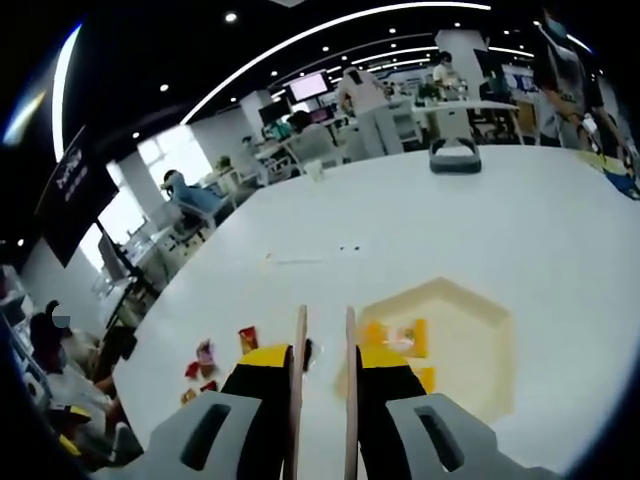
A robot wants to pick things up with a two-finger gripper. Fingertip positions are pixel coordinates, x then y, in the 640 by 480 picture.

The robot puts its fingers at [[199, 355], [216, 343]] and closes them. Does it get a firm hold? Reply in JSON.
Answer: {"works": true}

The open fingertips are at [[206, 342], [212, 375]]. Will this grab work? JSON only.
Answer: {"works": true}

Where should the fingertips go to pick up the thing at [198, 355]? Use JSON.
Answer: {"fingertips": [[195, 359], [219, 350]]}

